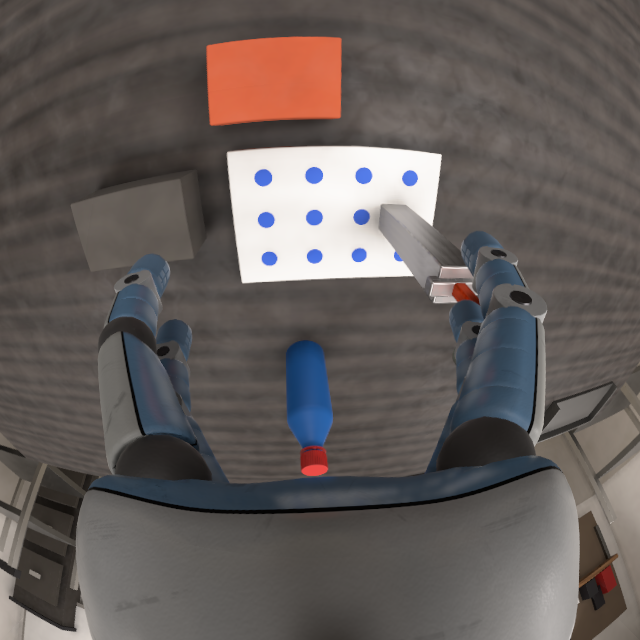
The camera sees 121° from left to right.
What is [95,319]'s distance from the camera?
360 millimetres

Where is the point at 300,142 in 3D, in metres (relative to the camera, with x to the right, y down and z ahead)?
(-0.019, -0.176, 0.265)

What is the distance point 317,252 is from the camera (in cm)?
32.6

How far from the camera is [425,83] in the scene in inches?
9.06

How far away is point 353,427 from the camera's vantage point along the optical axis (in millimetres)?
561

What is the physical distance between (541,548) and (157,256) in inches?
5.86

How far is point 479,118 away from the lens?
0.825 feet

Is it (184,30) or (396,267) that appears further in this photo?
(396,267)

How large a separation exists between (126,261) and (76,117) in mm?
187

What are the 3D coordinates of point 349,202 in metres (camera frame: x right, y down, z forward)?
(0.030, -0.121, 0.296)

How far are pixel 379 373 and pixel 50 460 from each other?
1.076 m

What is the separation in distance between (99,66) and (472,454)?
406 millimetres

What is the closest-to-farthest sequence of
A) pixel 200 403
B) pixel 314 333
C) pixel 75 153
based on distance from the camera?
pixel 75 153
pixel 314 333
pixel 200 403

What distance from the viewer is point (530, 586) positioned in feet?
0.063

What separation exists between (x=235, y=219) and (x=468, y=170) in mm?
267

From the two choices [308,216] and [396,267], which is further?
[396,267]

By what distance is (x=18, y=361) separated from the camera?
39.1cm

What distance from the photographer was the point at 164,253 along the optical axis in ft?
0.865

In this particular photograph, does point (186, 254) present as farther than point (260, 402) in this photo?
No

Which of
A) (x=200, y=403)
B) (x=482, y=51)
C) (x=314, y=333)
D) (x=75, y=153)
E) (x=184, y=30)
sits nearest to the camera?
(x=184, y=30)

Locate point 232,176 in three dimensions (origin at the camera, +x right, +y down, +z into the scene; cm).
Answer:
(-8.6, -14.2, 26.8)

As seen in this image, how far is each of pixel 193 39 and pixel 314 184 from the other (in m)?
0.203

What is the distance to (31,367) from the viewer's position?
403 mm
